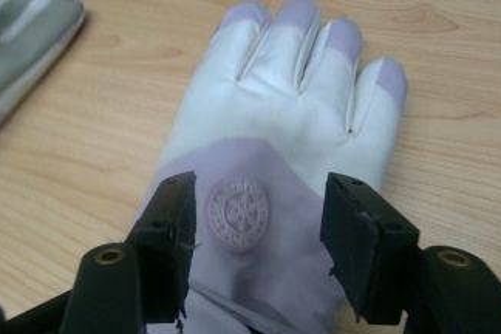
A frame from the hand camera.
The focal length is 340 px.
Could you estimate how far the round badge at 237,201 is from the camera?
12.0 centimeters.
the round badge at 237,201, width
2.1 centimeters.
